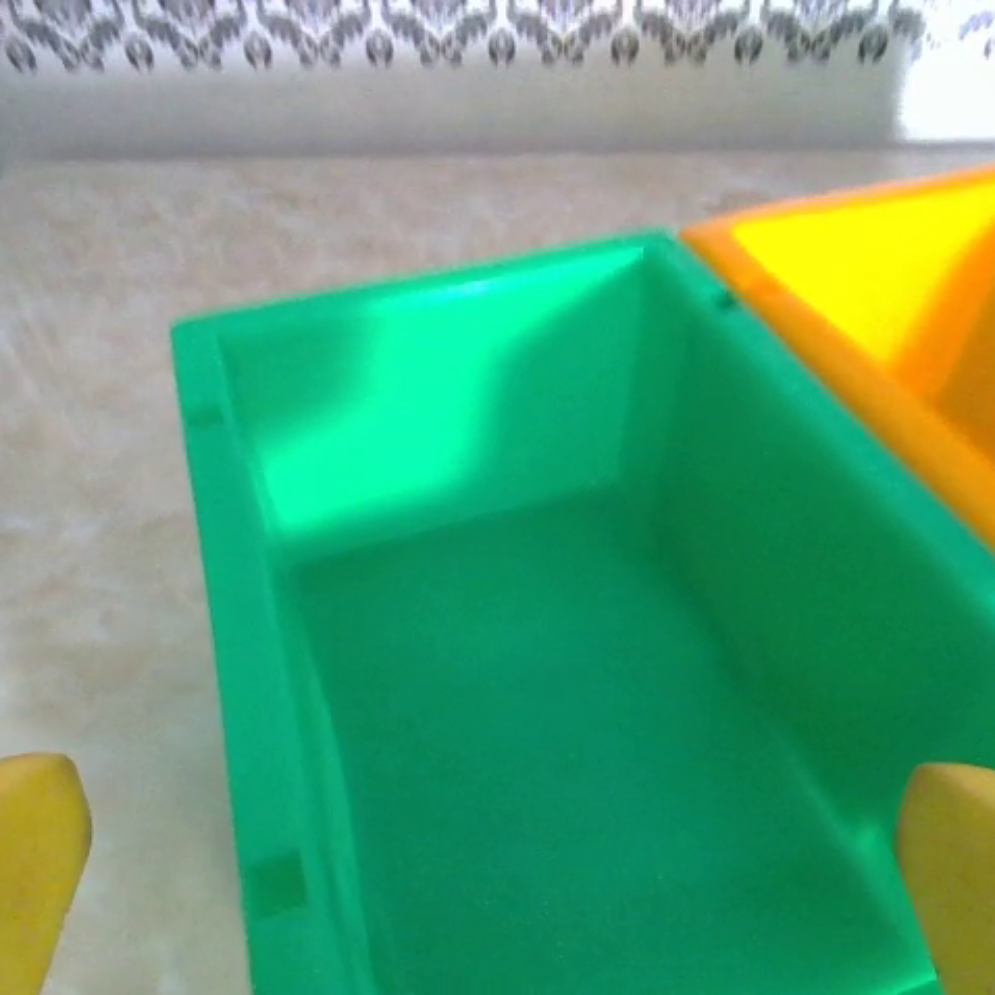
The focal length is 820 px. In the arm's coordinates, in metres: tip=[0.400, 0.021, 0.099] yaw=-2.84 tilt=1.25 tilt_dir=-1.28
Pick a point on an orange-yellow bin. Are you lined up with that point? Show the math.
Orange-yellow bin: at (981, 309)
Where the gripper would land if lowered straight down: below the image
Error right in the image: about 0.151 m
Error up in the image: about 0.175 m
Image right, in the arm's axes = (cos(yaw), sin(yaw)) = (cos(-2.84), sin(-2.84)) = (-0.955, -0.297)
Image up, in the arm's axes = (-sin(yaw), cos(yaw)) = (0.297, -0.955)
Move = error right * image right + error up * image up = 0.151 * (-0.955, -0.297) + 0.175 * (0.297, -0.955) = (-0.092, -0.212) m
New position = tip + move = (0.400, 0.021) + (-0.092, -0.212) = (0.308, -0.191) m
Length of the move = sqrt((-0.092)^2 + (-0.212)^2) = 0.231 m
Lined up (within 0.02 m)? 0.231 >= 0.02, so no
